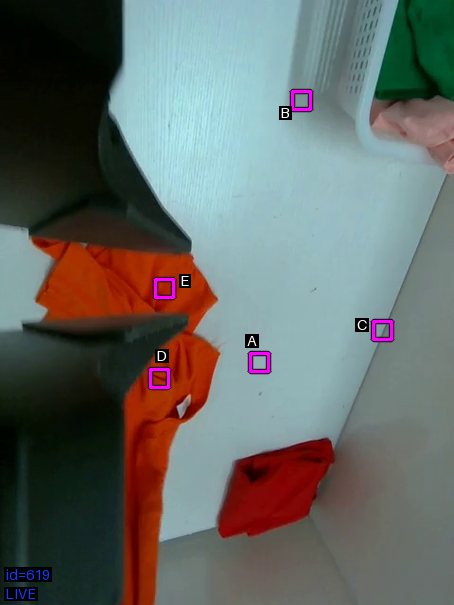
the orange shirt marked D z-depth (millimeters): 534
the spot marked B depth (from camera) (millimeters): 411
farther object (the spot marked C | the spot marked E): spot marked C
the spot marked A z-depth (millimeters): 592
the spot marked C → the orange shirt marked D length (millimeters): 392
